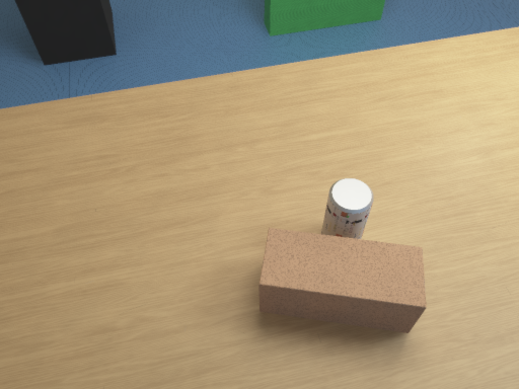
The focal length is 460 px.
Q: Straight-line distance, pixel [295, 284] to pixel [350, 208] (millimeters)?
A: About 137 millimeters.
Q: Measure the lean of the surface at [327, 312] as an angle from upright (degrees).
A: About 0°.
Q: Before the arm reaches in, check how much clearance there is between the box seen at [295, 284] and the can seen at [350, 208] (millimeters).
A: About 26 millimeters.
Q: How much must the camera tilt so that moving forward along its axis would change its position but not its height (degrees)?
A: About 53°.
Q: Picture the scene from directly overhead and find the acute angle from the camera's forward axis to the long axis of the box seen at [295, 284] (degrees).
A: About 81°.
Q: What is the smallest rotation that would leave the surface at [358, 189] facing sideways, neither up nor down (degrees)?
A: About 90°.
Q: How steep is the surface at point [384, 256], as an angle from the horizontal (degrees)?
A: About 0°.
